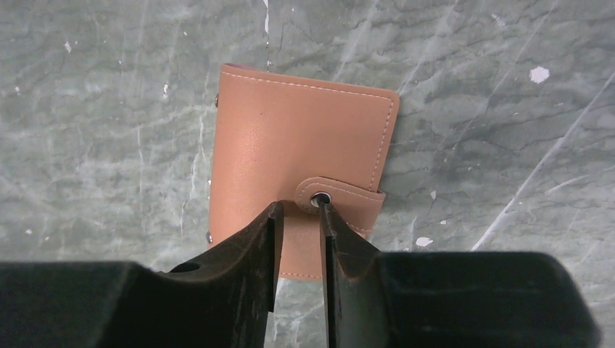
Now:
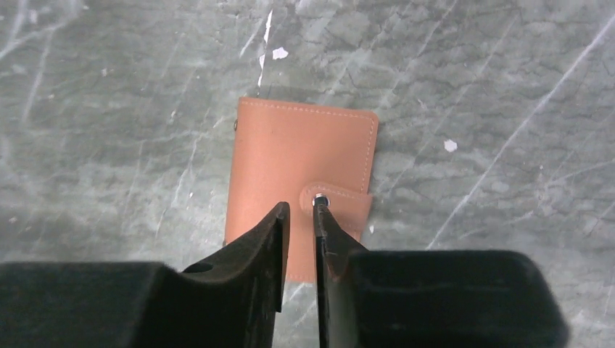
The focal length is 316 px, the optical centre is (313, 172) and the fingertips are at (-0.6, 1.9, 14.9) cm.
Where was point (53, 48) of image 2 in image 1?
out of view
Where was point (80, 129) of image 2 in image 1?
[64, 124]
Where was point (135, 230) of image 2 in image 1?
[157, 227]
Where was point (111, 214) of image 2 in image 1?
[127, 214]
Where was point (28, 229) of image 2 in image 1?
[47, 239]
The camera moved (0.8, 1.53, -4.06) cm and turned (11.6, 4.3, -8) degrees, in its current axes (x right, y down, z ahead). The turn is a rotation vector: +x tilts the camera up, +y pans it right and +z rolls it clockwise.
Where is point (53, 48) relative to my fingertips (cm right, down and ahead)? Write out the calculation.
In image 1: out of view, so can't triangulate
Estimated depth: about 18.4 cm
Right of the camera: about -15.4 cm
Down from the camera: about -7.3 cm
From the fingertips = (right, down, depth) - fingertips = (-15.4, -7.3, 18.4) - (-0.6, 1.9, 14.9) = (-14.8, -9.2, 3.5) cm
Between the fingers? no
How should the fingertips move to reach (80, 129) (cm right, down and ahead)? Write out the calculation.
In image 1: (64, 124)
Lens distortion: small
Corrected for the turn = (64, 124) rotated by (-11.6, -4.3, 8) degrees = (35, 150)
Disparity in x = 35 - 80 = -45 px
Pixels from centre = 35 - 313 = -278 px
Depth = (focal length * move right - pixels from centre * move ahead) / disparity = (316 * 0.8 - (-278) * (-4.06)) / (-45) = (252.8 - 1128.68) / (-45) = -875.88 / (-45) = 19.5 cm
Right of the camera: about -14.6 cm
Down from the camera: about -2.7 cm
From the fingertips = (right, down, depth) - fingertips = (-14.6, -2.7, 19.5) - (-0.6, 1.9, 14.9) = (-14.0, -4.6, 4.6) cm
Between the fingers? no
